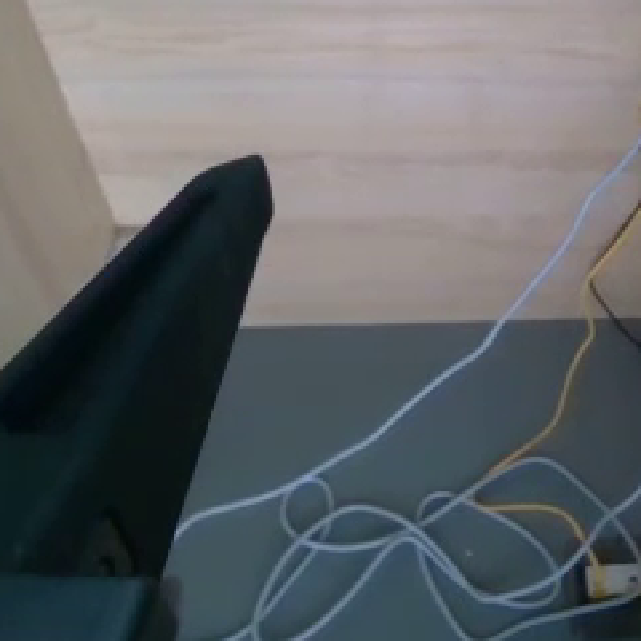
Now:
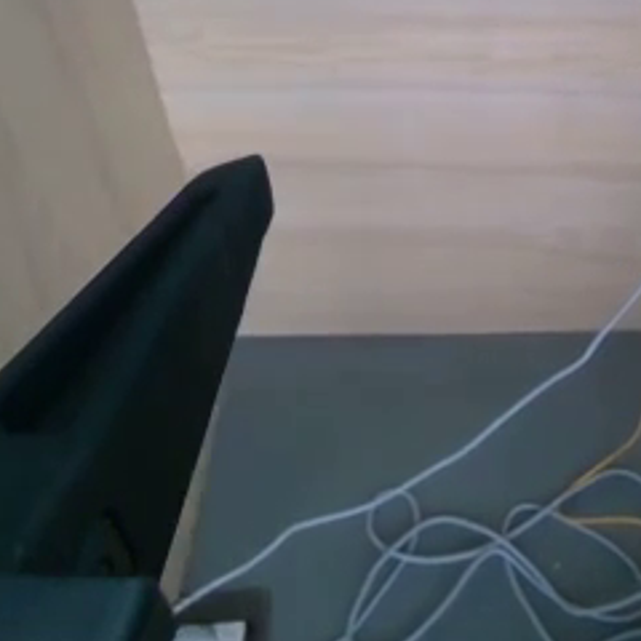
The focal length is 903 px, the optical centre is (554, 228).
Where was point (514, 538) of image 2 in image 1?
[426, 525]
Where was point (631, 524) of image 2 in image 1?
[542, 511]
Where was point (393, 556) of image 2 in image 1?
[304, 544]
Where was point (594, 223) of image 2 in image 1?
[508, 211]
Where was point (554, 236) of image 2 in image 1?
[469, 224]
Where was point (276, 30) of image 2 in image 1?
[168, 19]
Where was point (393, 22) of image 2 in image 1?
[284, 10]
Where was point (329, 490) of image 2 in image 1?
[245, 477]
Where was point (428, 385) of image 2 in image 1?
[350, 374]
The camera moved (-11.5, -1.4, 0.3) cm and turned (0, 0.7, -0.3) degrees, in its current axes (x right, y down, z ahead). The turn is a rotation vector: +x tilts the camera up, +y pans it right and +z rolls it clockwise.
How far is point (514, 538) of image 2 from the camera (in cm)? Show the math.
In image 1: (426, 525)
Lens distortion: small
Corrected for the turn = (426, 525) rotated by (0, -0.7, 0.3) degrees = (413, 525)
Disparity in x = 413 − 514 = -101 px
Pixels from centre = 413 − 554 = -141 px
Depth = (focal length × move right − pixels from centre × move ahead) ÷ disparity = (903 × (-11.5) − (-141) × 0.3) ÷ (-101) = (-10384.5 − (-42.3)) ÷ (-101) = -10342.2 ÷ (-101) = 102.4 cm
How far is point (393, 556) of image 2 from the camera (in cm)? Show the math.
In image 1: (304, 544)
Lens distortion: small
Corrected for the turn = (304, 544) rotated by (0, -0.7, 0.3) degrees = (290, 544)
Disparity in x = 290 − 393 = -103 px
Pixels from centre = 290 − 554 = -264 px
Depth = (focal length × move right − pixels from centre × move ahead) ÷ disparity = (903 × (-11.5) − (-264) × 0.3) ÷ (-103) = (-10384.5 − (-79.2)) ÷ (-103) = -10305.3 ÷ (-103) = 100.1 cm
